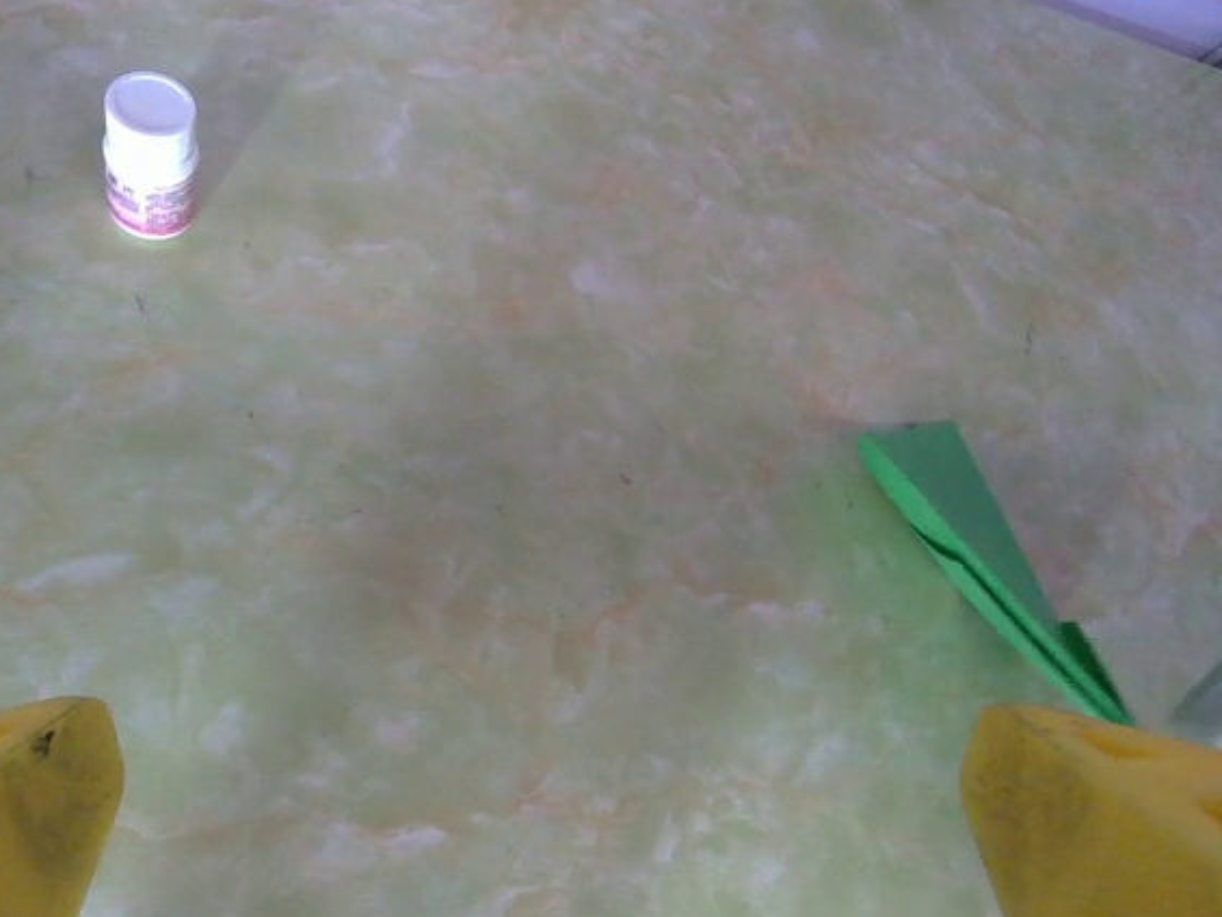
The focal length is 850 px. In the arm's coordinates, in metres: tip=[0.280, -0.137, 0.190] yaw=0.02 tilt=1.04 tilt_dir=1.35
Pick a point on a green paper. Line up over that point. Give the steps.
Green paper: pixel (922, 463)
Going straight down, the gripper lands at: (308, 795)
Offset right in the picture ≈ 0.249 m
Offset up in the picture ≈ 0.143 m
Picture right, in the arm's axes = (cos(yaw), sin(yaw)) = (cos(0.02), sin(0.02)) = (1.000, 0.020)
Picture up, in the arm's axes = (-sin(yaw), cos(yaw)) = (-0.020, 1.000)
Move = offset right × picture right + offset up × picture up = 0.249 × (1.000, 0.020) + 0.143 × (-0.020, 1.000) = (0.246, 0.148) m
New position = tip + move = (0.280, -0.137) + (0.246, 0.148) = (0.526, 0.011) m
Length of the move = √(0.246² + 0.148²) = 0.287 m
Lined up already (within 0.02 m)? 0.287 ≥ 0.02, so no
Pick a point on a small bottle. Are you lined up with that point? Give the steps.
Small bottle: pixel (152, 113)
Going straight down, the gripper lands at: (308, 795)
Offset right in the picture ≈ -0.078 m
Offset up in the picture ≈ 0.182 m
Picture right, in the arm's axes = (cos(yaw), sin(yaw)) = (cos(0.02), sin(0.02)) = (1.000, 0.020)
Picture up, in the arm's axes = (-sin(yaw), cos(yaw)) = (-0.020, 1.000)
Move = offset right × picture right + offset up × picture up = -0.078 × (1.000, 0.020) + 0.182 × (-0.020, 1.000) = (-0.082, 0.180) m
New position = tip + move = (0.280, -0.137) + (-0.082, 0.180) = (0.198, 0.043) m
Length of the move = √((-0.082)² + 0.180²) = 0.198 m
Lined up (within 0.02 m)? 0.198 ≥ 0.02, so no
